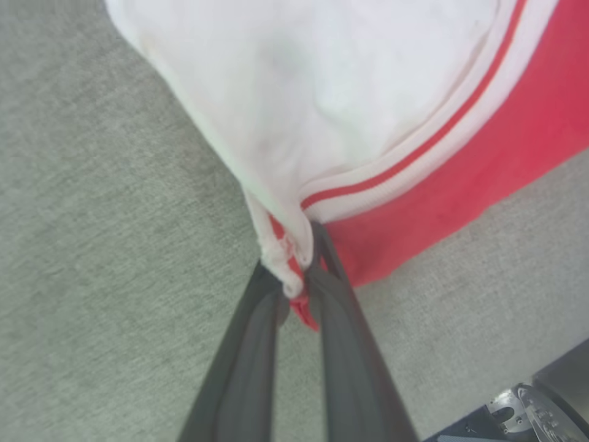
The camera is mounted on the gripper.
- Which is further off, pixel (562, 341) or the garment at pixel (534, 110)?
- Pixel (562, 341).
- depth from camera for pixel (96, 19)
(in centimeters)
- Roughly 8.8 cm.
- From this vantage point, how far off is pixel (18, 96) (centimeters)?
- Roughly 9.1 cm.
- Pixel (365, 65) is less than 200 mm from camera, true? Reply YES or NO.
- YES.
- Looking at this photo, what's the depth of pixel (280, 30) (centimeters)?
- Roughly 8.7 cm.
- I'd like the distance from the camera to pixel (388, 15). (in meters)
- Roughly 0.087 m.
